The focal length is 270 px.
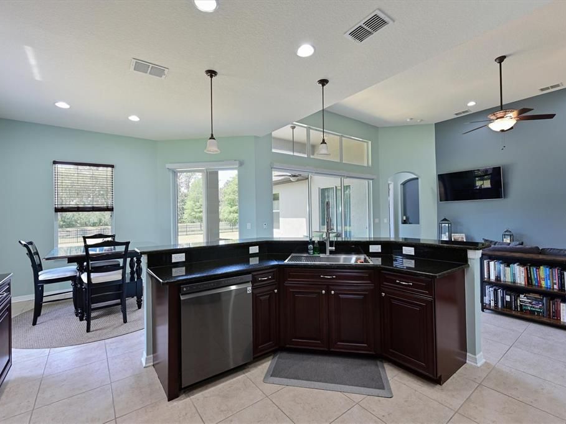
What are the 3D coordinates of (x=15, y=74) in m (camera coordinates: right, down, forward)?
(-2.77, -1.43, 2.84)

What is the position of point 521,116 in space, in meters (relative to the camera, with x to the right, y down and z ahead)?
(3.23, -1.29, 3.69)

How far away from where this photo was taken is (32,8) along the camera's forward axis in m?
1.94

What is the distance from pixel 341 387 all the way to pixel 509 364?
1.59m

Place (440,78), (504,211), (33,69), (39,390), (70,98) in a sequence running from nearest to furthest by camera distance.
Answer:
(39,390), (33,69), (70,98), (440,78), (504,211)

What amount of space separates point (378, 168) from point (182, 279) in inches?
247

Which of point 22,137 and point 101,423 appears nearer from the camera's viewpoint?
point 101,423

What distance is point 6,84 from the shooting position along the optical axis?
3.07 meters

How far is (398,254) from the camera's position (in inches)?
114

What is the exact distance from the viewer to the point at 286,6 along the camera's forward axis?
1.96m

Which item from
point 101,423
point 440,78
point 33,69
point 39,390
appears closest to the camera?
point 101,423

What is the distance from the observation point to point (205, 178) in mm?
5380

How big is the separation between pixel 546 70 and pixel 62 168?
7.86 metres

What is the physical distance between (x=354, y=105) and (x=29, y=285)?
6632 mm

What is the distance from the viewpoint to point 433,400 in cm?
200

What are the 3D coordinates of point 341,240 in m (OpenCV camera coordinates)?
(0.67, 0.32, 3.11)

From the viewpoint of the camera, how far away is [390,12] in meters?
2.02

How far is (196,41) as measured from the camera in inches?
92.5

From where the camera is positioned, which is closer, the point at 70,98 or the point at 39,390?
the point at 39,390

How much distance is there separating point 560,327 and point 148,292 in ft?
14.7

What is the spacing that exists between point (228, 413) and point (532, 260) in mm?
3865

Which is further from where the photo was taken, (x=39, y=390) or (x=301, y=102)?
(x=301, y=102)

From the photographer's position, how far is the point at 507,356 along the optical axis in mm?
2561
